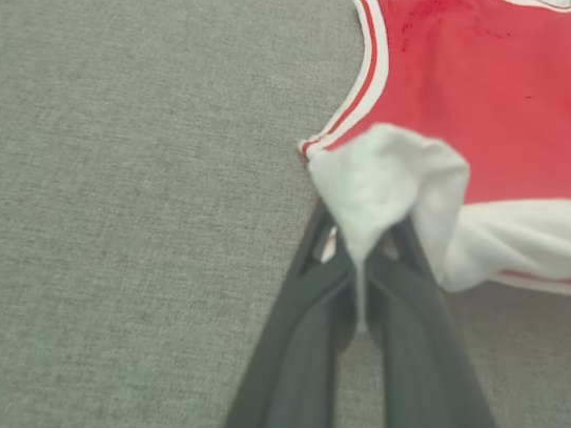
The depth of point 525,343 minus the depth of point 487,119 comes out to -6.7 centimeters.
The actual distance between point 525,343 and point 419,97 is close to 14.5 centimeters.
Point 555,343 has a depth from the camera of 19.8 centimeters.
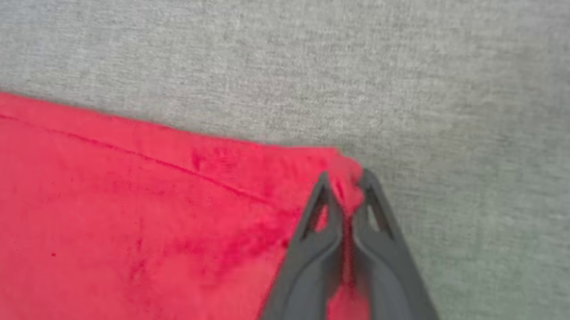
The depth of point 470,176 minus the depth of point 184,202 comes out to -2.7 centimeters.
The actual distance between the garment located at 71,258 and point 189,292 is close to 5.3 centimeters.
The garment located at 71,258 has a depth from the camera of 16.0 centimeters.
